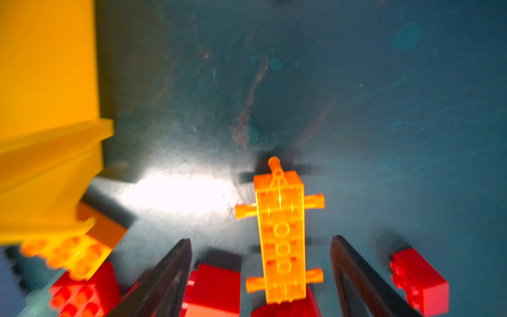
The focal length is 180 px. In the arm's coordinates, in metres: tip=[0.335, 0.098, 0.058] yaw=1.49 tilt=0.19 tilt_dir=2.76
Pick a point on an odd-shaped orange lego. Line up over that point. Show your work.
Odd-shaped orange lego: at (280, 204)
Going straight down, the gripper lands at: (248, 197)
Offset right in the picture ≈ 0.019 m
Offset up in the picture ≈ 0.013 m, after correcting for the viewing angle (in raw pixels, the point is below the landing spot)
Picture right, in the arm's axes = (cos(yaw), sin(yaw)) = (cos(1.49), sin(1.49)) = (0.081, 0.997)
Picture up, in the arm's axes = (-sin(yaw), cos(yaw)) = (-0.997, 0.081)
Move = offset right · picture right + offset up · picture up = 0.019 · (0.081, 0.997) + 0.013 · (-0.997, 0.081) = (-0.011, 0.020) m
New position = tip + move = (0.335, 0.098) + (-0.011, 0.020) = (0.324, 0.118) m
Length of the move = √((-0.011)² + 0.020²) = 0.023 m
Already lined up (within 0.02 m)? 0.023 ≥ 0.02, so no
